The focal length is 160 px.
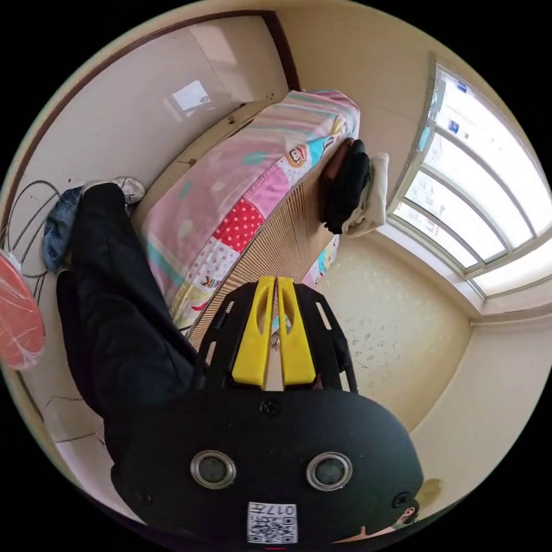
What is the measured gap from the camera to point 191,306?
0.882 feet

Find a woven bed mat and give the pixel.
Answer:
(282, 241)
